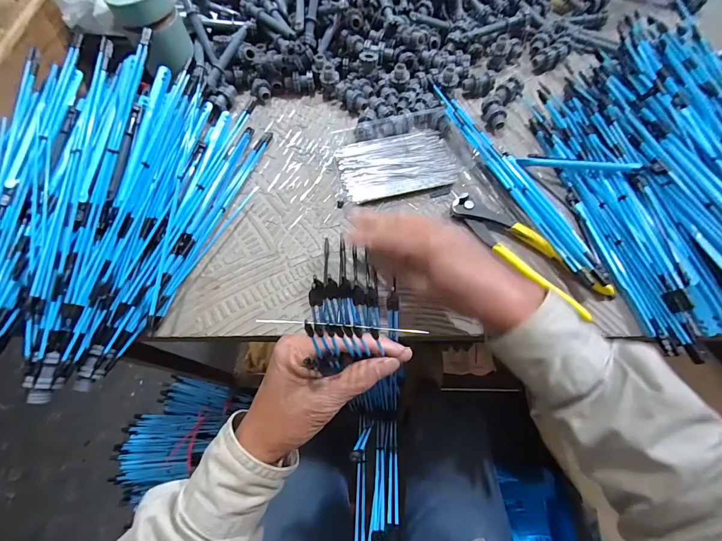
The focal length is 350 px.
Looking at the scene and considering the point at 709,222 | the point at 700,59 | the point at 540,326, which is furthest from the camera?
the point at 700,59

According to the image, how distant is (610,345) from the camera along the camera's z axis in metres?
0.25

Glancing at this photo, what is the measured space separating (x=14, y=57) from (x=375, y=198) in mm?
418

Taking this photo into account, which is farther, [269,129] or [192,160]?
[269,129]

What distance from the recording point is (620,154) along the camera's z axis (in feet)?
1.20

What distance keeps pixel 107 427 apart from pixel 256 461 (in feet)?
3.51

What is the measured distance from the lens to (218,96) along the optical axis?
436 mm

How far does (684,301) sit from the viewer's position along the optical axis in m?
0.29

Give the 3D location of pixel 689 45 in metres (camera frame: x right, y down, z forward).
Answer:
(0.358, -0.245, 0.379)

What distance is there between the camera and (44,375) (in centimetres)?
26.1

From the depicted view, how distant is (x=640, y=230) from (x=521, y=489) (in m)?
0.60

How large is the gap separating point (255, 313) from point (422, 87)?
1.107 ft

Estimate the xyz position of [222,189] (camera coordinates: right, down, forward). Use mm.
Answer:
(-154, -90, 387)

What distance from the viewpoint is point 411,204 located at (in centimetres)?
38.4

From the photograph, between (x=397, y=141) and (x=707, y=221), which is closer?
(x=707, y=221)

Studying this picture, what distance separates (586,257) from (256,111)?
16.39 inches

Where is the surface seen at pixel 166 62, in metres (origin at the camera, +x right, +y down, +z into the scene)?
(-0.232, -0.248, 0.414)

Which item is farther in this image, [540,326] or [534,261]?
[534,261]

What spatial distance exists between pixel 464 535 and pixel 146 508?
0.36 meters

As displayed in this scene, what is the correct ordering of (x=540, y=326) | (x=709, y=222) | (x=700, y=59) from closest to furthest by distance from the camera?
(x=540, y=326)
(x=709, y=222)
(x=700, y=59)

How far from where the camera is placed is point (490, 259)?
0.29 meters

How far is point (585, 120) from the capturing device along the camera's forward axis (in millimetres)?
395

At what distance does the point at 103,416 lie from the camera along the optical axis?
3.290 feet
